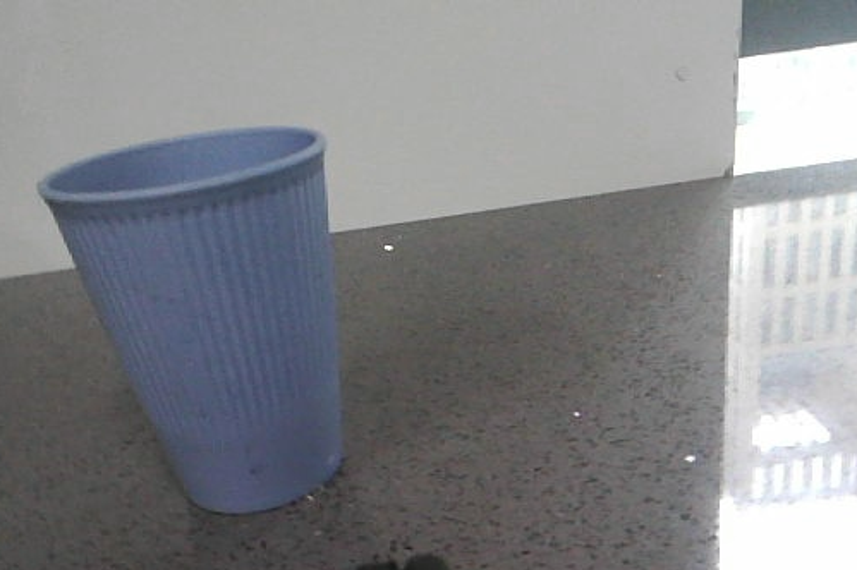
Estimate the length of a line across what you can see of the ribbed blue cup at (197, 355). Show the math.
Actual size ≈ 12.3 cm
Endpoints: (179, 138), (210, 509)
Size in the image = sqrt((210 - 179)^2 + (509 - 138)^2) = 372 px
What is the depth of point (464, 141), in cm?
52.5
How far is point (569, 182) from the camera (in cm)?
53.8
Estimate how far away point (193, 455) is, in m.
0.261
